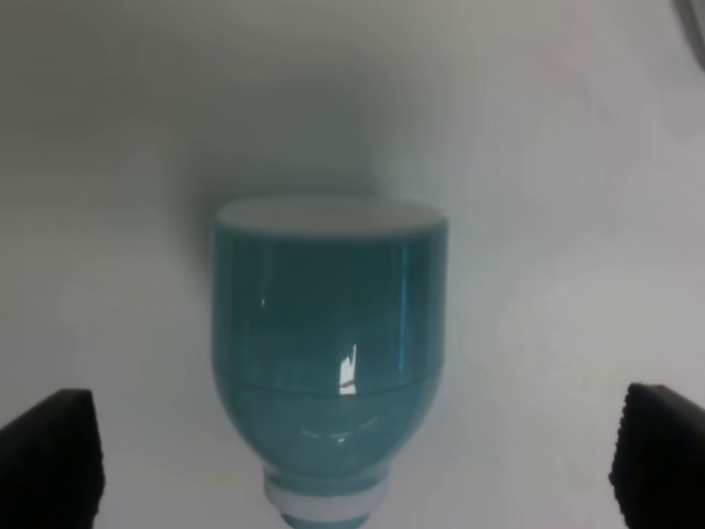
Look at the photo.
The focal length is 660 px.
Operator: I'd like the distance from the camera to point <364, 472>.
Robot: 163 millimeters
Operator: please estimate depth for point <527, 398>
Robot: 235 millimeters
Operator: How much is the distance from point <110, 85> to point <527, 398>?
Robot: 175 millimeters
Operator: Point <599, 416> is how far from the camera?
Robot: 235 millimeters
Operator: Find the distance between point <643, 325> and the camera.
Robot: 227 millimeters
